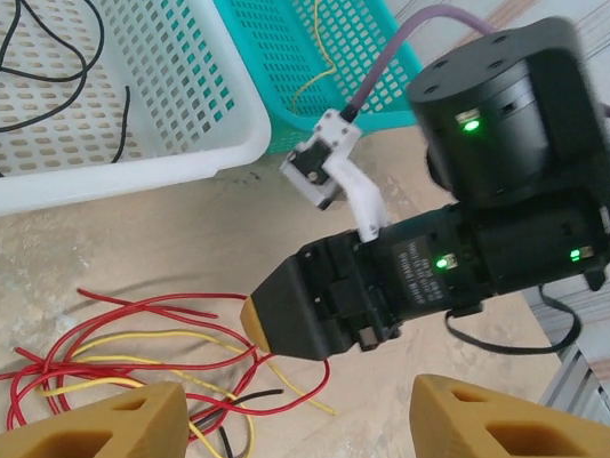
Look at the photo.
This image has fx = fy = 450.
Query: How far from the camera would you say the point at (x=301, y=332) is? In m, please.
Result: 0.247 meters
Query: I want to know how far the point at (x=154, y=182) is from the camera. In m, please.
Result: 0.240 meters
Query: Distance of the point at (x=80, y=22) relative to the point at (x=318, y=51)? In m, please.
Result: 0.289 meters
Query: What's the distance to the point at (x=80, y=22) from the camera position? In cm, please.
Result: 37.4 centimeters
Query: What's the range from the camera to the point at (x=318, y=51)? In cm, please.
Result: 56.7 centimeters
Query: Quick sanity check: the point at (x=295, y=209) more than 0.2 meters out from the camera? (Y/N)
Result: Y
